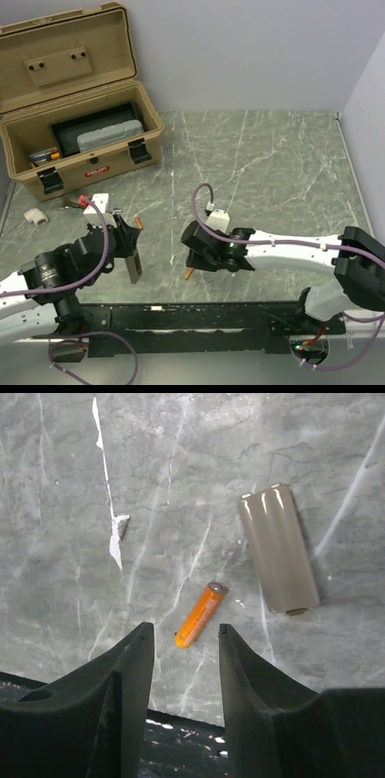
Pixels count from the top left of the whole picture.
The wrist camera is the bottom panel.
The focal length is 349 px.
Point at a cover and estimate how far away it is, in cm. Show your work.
Location: (276, 548)
Edges: (262, 491), (299, 614)
Span in pixels = √((299 − 262)² + (614 − 491)²) = 128 px
Real span ≈ 5.9 cm
Depth = focal length × real span / span in pixels = 349 × 5.9 / 128 = 16.1 cm
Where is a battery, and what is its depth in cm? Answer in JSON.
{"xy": [200, 614], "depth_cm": 18.5}
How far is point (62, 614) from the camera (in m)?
0.233
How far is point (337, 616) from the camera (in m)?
0.165
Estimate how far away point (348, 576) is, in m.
0.156
